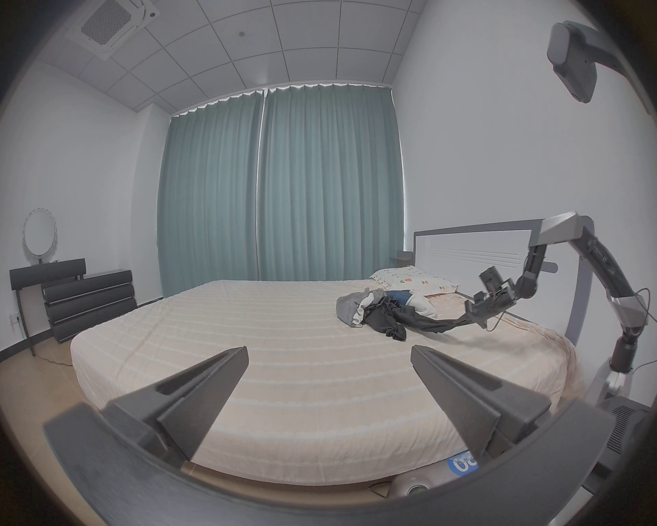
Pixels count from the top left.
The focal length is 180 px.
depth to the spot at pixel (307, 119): 71.1in
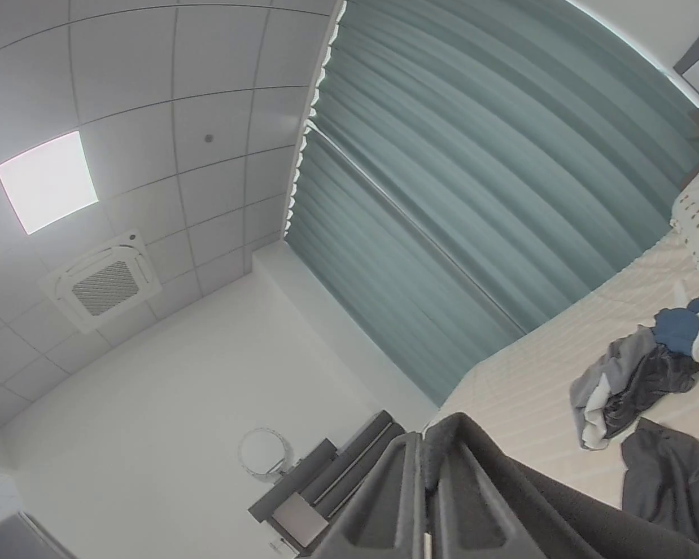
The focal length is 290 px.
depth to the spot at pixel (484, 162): 61.8in
